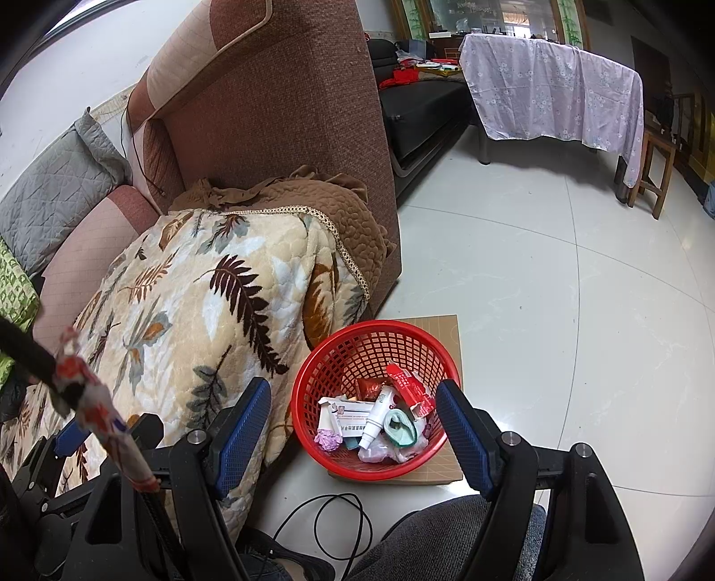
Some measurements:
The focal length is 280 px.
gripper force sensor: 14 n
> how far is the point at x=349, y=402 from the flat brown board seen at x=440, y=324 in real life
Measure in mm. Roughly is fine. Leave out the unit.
276
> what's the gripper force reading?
14 n
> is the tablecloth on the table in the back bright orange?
no, it's a pale lavender color.
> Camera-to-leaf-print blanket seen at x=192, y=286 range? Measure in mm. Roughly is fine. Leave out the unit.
356
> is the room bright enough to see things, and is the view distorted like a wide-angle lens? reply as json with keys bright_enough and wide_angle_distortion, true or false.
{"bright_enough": true, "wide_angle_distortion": true}
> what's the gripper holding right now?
it's not holding anything, its jaws are open.
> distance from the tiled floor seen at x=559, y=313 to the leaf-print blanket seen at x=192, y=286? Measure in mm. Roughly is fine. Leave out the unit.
866
